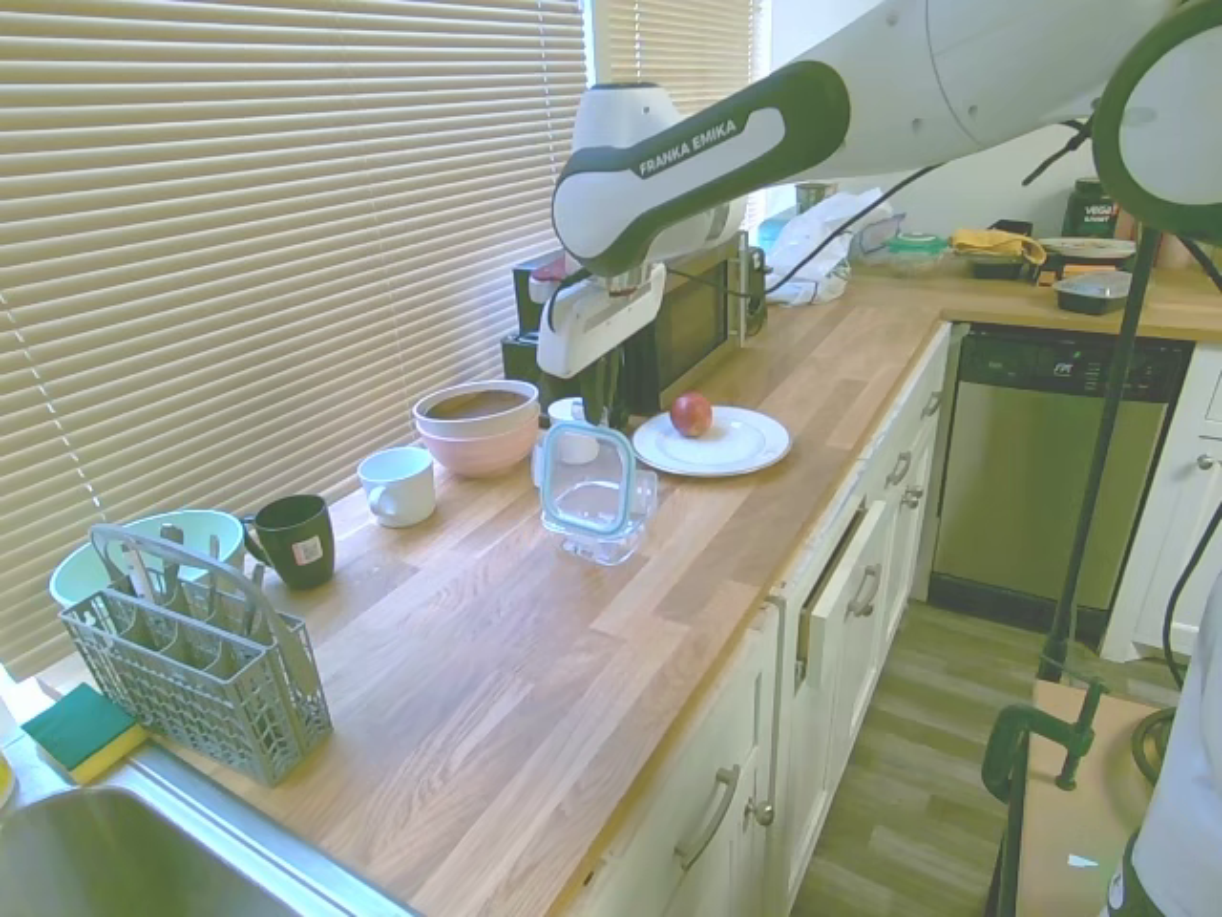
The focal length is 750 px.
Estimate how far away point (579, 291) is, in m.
0.72
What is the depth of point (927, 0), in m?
0.42
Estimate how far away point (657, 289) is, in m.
0.83
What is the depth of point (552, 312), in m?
0.69
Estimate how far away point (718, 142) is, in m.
0.49
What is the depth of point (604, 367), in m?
0.81
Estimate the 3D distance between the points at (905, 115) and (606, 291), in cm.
34.4
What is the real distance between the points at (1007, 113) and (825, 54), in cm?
10.9
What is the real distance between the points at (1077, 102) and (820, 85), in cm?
13.8
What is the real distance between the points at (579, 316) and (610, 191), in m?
0.17
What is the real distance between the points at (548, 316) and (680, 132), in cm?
23.1
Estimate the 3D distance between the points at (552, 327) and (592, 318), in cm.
5.2
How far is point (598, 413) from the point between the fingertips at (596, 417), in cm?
1.7
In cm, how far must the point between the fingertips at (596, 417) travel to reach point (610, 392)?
3.6
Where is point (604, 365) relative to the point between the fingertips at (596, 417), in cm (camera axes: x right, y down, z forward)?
0.9, -5.2, -5.5
